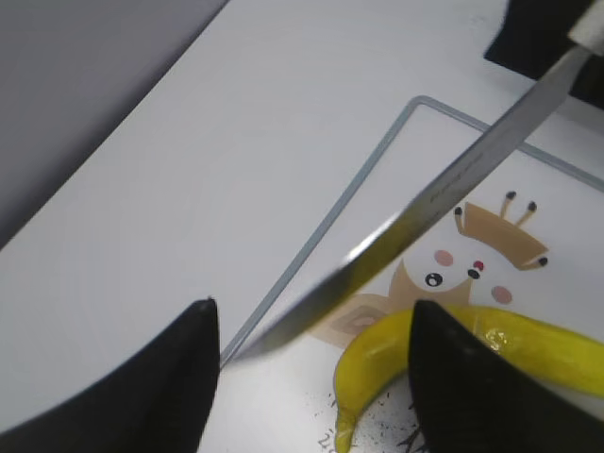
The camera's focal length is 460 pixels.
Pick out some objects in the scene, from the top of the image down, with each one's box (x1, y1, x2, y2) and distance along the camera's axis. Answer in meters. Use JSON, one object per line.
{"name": "white cutting board", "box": [201, 107, 604, 453], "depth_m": 0.315}
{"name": "yellow banana", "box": [334, 306, 604, 453], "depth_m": 0.270}

